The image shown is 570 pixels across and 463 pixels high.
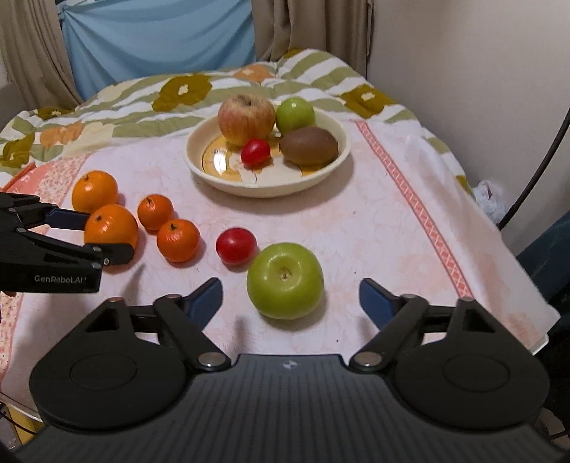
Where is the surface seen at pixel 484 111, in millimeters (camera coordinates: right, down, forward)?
(648, -357, 646)

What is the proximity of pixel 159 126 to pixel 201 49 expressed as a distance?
32.32 inches

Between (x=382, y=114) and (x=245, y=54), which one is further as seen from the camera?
(x=245, y=54)

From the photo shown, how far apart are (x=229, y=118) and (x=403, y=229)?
0.22m

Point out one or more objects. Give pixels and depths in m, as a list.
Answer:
- blue cloth (156, 38): 1.106 m
- pale pink cloth (356, 221): 0.253 m

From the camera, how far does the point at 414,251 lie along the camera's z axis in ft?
0.75

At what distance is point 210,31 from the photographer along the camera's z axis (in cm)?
116.9

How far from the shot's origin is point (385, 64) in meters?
1.13

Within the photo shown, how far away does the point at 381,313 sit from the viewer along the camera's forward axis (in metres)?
0.11

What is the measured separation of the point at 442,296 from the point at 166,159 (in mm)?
357

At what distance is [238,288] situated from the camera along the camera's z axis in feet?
0.67

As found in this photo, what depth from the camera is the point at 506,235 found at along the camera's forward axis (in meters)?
0.63

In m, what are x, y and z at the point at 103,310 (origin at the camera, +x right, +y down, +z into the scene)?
(-0.063, 0.031, 0.071)

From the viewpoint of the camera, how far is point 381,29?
1.04 m

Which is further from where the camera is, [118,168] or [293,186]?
[118,168]

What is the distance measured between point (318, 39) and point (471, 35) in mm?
779

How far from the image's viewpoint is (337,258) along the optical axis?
0.22 m
